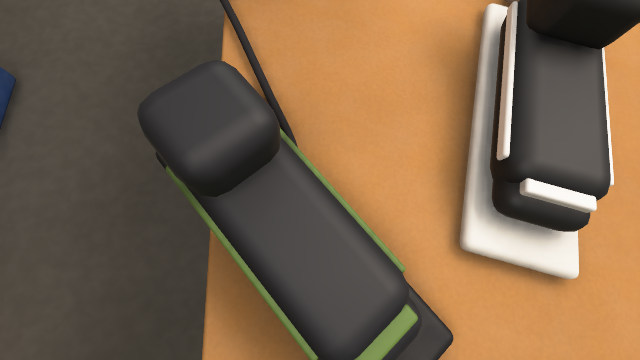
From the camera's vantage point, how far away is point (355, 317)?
245 millimetres

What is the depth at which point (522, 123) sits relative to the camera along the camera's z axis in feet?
1.07

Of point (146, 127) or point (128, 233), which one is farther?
point (128, 233)

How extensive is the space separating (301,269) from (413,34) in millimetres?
401

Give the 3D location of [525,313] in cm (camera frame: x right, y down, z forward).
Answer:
(23.6, 15.4, 33.8)

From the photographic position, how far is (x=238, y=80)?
24.6 centimetres

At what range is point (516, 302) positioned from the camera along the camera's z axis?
342 millimetres

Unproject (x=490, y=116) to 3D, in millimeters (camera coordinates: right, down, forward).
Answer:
(229, -85, 395)

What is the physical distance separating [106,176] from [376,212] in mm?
1111

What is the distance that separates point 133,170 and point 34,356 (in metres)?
0.63

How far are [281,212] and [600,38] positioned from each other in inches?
16.59

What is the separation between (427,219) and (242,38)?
353 millimetres

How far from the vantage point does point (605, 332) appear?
0.34m

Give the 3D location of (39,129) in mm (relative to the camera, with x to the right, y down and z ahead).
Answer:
(-1062, -191, 1114)

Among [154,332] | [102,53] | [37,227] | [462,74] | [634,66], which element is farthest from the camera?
[102,53]

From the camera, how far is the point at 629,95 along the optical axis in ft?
1.48

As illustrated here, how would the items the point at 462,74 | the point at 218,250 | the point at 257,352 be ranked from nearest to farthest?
the point at 257,352 → the point at 218,250 → the point at 462,74

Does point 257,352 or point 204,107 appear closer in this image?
point 204,107

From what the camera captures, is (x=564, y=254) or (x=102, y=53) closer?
(x=564, y=254)

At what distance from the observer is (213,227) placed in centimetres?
27.4

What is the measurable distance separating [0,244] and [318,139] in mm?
1242

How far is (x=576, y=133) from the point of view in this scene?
319 millimetres

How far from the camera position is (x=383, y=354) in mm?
248
